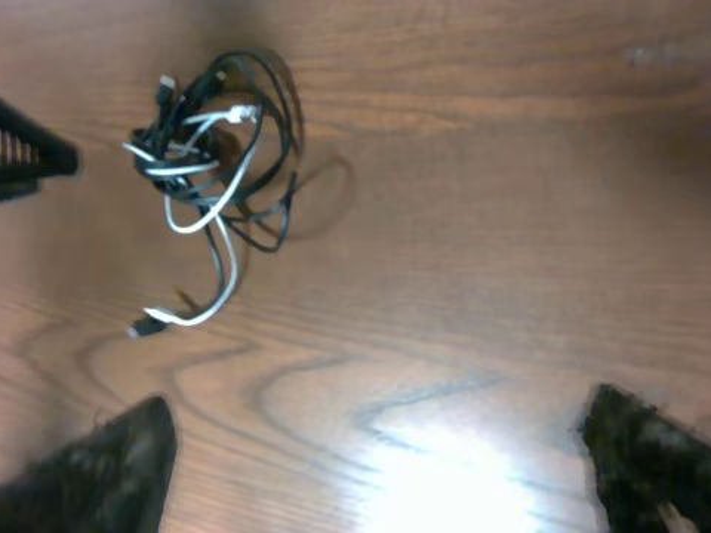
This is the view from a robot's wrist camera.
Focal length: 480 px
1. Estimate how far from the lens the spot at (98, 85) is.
~20.4 inches.
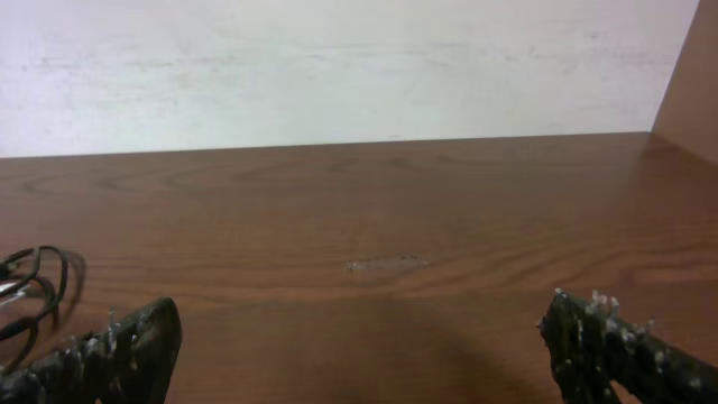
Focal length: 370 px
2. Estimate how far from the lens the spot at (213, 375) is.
~10.3 inches.
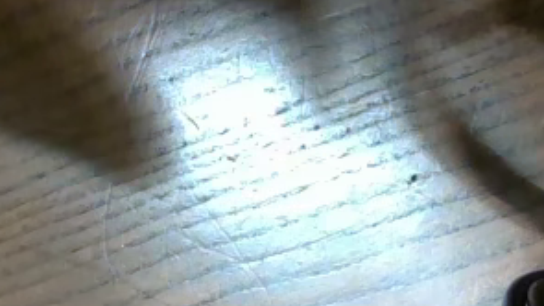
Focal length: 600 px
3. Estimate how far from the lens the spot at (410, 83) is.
~4.4 inches.
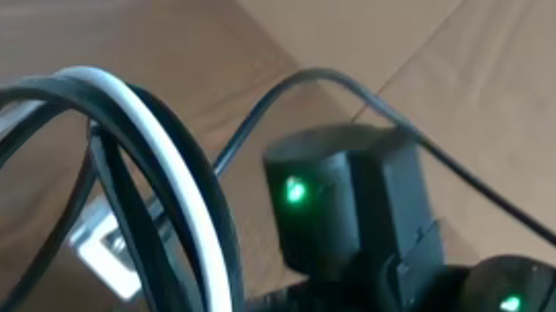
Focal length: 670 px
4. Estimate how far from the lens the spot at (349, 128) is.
~13.4 inches.
